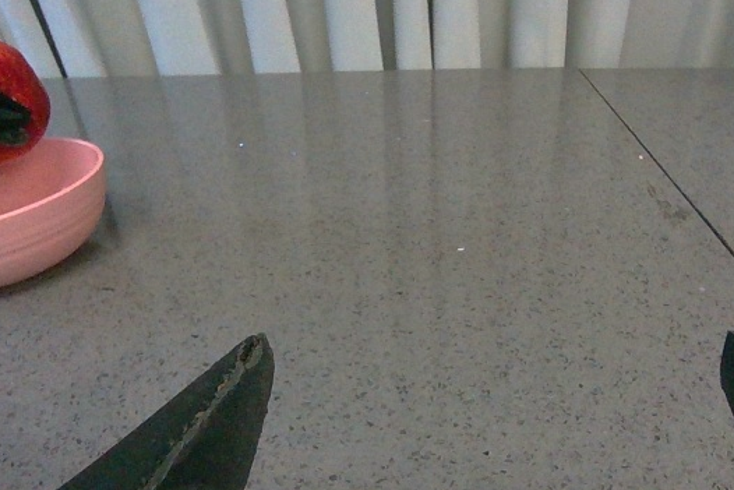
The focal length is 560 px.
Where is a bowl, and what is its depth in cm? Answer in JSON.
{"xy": [36, 211], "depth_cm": 29.1}
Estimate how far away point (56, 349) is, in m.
0.28
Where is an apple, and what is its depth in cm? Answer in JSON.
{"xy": [18, 97], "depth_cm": 33.3}
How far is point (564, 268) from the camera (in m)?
0.34
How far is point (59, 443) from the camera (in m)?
0.23
